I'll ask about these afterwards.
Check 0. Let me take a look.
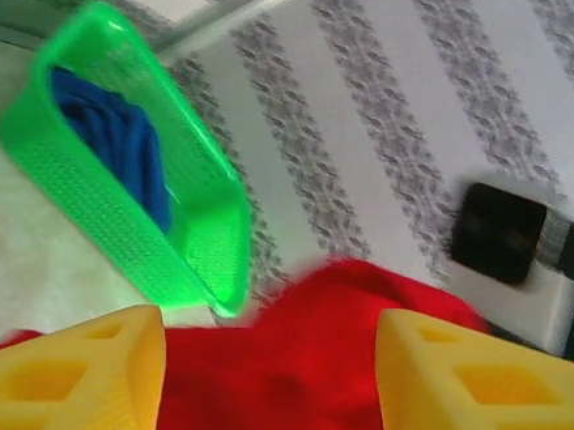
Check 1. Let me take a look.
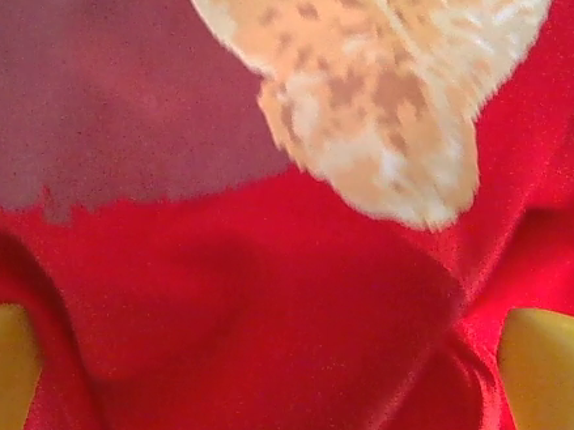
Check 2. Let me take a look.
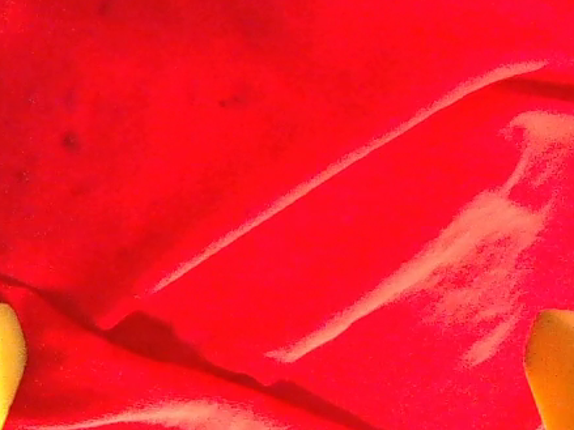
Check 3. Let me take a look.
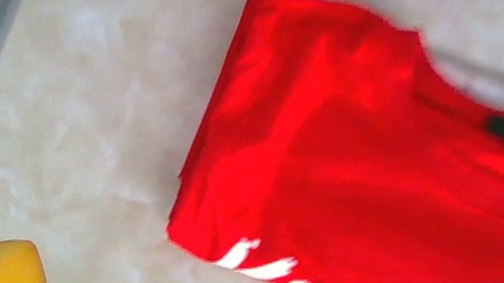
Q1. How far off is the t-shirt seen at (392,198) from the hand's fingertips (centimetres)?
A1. about 18.9 centimeters

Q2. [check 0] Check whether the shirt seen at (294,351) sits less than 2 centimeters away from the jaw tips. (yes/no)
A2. no

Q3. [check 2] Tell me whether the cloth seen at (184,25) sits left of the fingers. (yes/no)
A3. yes

